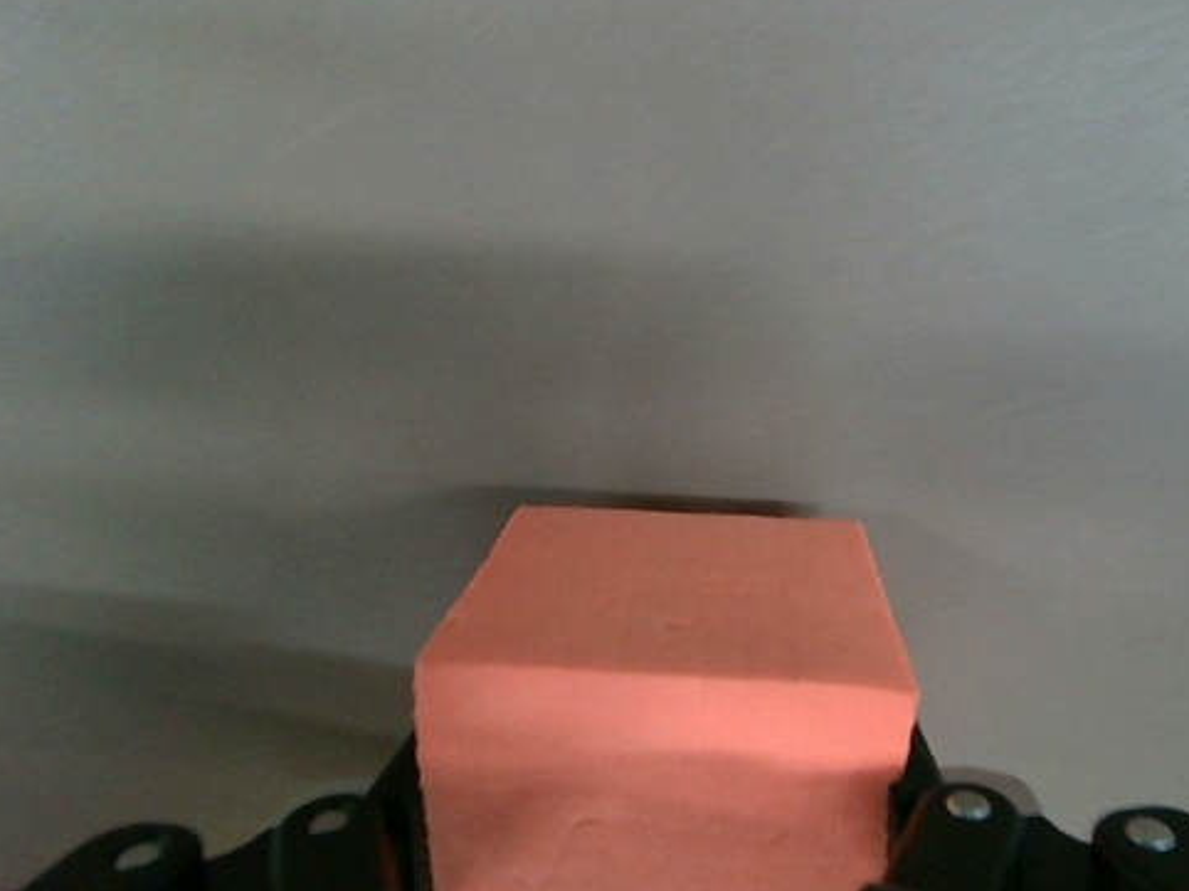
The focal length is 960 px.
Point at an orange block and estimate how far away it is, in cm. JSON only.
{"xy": [667, 699], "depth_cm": 11.4}
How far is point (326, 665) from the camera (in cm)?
19.8
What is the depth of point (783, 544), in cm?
15.9
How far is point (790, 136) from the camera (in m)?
0.182
